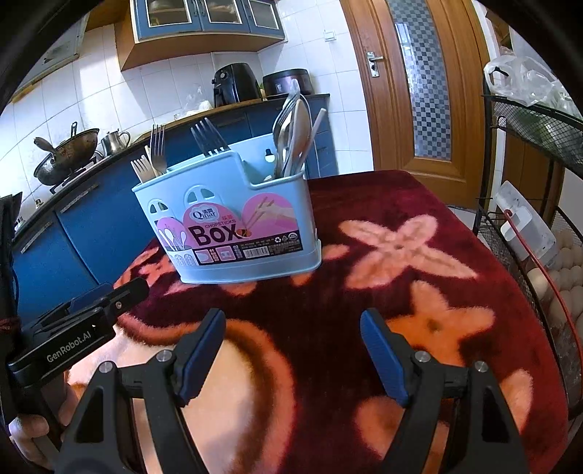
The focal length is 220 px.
how far apart the point at <364, 173> and the point at <152, 294>
(A) 46 centimeters (B) 71 centimeters
A
Find the distance between the point at <364, 173> and the camera.
(A) 11 centimeters (B) 90 centimeters (C) 22 centimeters (D) 44 centimeters
D
Could you work out the distance between the point at <378, 287> and the point at <422, 232>?
(A) 19 centimeters (B) 11 centimeters
B
Tell which is farther away: the point at <285, 366> or the point at <180, 249>.
(A) the point at <180, 249> (B) the point at <285, 366>
A
The point at <422, 232> is it farther from camera than the point at <378, 287>?
(A) No (B) Yes
B
